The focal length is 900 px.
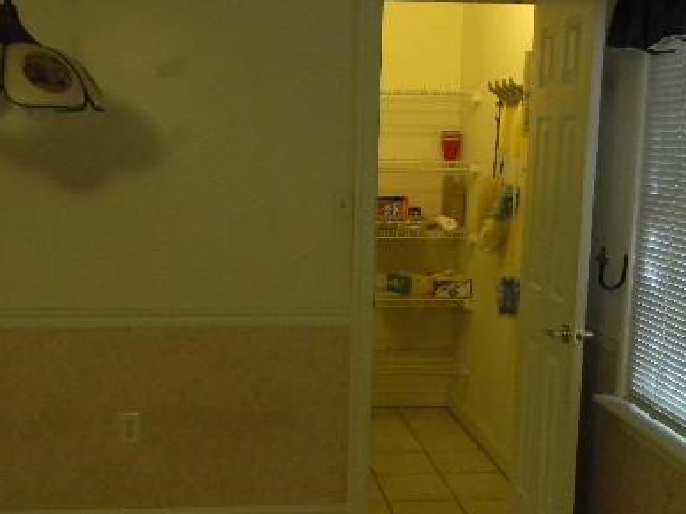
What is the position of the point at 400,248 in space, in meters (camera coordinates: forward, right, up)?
(5.07, 0.32, 0.05)

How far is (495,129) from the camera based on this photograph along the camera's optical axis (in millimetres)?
4487

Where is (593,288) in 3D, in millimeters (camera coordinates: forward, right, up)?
(3164, 863, -112)

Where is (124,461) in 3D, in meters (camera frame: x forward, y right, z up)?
(3.37, -0.83, -0.78)

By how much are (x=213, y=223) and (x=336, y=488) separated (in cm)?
114

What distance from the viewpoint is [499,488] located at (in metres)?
3.99

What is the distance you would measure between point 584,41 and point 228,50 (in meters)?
1.22

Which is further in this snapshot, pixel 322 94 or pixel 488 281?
pixel 488 281

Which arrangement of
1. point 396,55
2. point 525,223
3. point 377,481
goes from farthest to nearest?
1. point 396,55
2. point 377,481
3. point 525,223

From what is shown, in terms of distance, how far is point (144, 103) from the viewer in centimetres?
321

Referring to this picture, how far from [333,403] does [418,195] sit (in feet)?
6.23

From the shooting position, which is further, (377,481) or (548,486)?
(377,481)

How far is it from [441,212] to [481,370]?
0.94 m

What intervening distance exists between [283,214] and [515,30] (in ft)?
5.20

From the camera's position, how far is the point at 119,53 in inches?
125

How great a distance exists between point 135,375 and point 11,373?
0.45 m

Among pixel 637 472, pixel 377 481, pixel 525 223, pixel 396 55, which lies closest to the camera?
pixel 637 472

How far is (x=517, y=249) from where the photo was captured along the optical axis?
4.18m

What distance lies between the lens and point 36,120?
3172mm

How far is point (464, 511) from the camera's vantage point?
12.2 feet

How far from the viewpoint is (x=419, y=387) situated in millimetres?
5154

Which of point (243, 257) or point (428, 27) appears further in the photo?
point (428, 27)

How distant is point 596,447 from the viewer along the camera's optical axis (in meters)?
3.17
